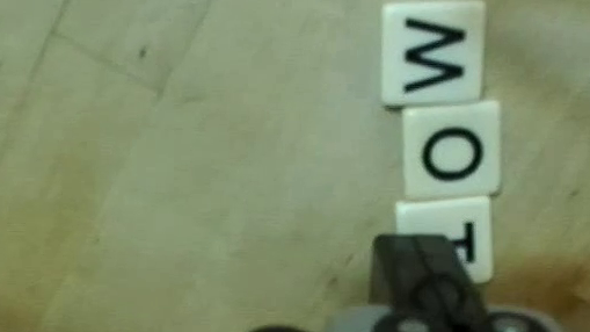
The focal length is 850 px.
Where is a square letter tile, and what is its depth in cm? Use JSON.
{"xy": [430, 28], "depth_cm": 15.8}
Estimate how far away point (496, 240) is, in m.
0.174
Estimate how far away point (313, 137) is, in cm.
16.6
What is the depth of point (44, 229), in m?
0.173
